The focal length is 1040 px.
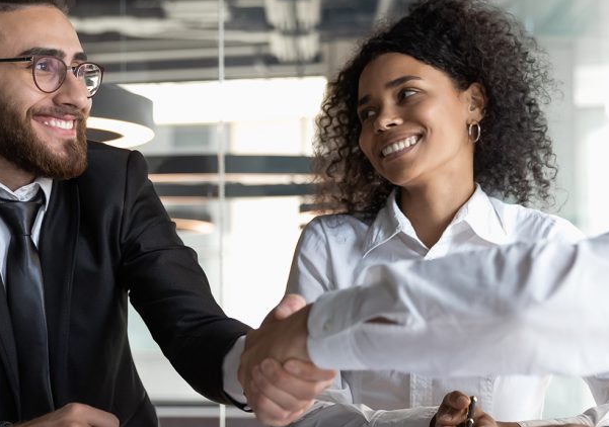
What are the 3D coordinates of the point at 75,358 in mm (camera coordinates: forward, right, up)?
(2276, -498, -316)

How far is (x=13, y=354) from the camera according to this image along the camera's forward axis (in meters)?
2.15

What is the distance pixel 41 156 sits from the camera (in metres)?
2.37

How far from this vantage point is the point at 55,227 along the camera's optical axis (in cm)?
233

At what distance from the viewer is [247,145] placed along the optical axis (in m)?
4.44

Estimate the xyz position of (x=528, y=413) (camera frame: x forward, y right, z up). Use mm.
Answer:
(2297, 497, -444)

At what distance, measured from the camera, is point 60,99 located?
2.46 meters

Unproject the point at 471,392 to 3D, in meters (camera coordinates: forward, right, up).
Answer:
(2.26, 0.36, -0.39)

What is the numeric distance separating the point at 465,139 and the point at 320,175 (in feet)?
1.86

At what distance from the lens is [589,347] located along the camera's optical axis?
1.14 metres

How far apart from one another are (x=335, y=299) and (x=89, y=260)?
117 cm

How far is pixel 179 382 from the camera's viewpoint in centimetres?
439

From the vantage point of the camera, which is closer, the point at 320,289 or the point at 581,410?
the point at 320,289

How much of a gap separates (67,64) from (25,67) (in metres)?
0.10

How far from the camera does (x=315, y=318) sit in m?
1.30

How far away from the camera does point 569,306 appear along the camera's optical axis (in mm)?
1128

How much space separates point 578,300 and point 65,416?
92cm

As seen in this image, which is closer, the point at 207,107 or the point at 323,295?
the point at 323,295

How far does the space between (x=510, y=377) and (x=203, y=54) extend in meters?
2.65

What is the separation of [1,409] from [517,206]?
127 centimetres

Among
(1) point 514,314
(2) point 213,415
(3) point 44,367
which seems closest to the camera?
(1) point 514,314

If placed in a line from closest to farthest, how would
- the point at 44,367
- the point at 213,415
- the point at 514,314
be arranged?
the point at 514,314 → the point at 44,367 → the point at 213,415

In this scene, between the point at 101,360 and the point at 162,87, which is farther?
the point at 162,87
